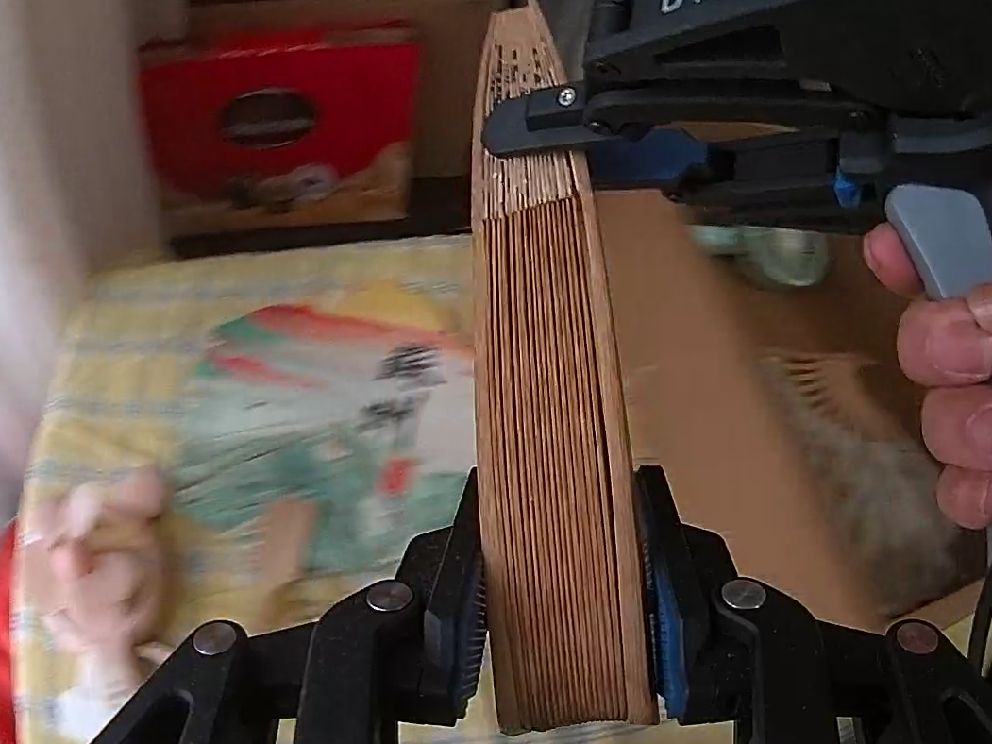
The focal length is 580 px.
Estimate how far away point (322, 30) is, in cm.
53.1
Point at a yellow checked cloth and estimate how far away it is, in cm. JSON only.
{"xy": [126, 332], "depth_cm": 30.9}
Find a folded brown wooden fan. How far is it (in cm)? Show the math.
Pixel: (550, 389)
Edge pixels: (476, 376), (618, 362)
Apparent span = sqrt((618 - 476)^2 + (376 - 362)^2) = 143 px
Real span ≈ 2.8 cm
Depth = focal length * real span / apparent span = 580 * 2.8 / 143 = 11.4 cm
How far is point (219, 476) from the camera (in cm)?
26.1
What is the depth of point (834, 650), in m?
0.068
